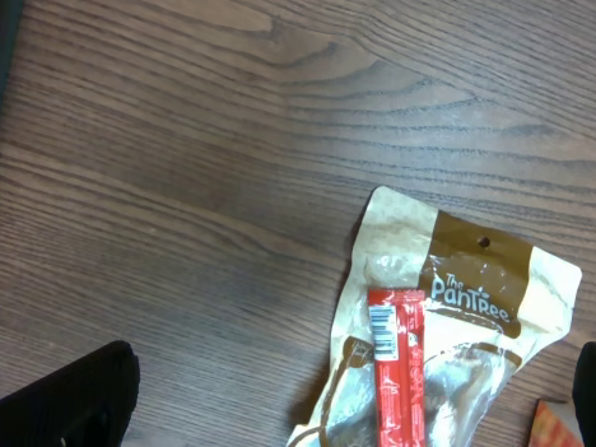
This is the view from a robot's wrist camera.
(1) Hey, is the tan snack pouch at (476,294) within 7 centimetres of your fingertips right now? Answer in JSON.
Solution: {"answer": false}
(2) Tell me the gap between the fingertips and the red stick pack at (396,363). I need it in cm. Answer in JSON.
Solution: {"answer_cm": 16.1}
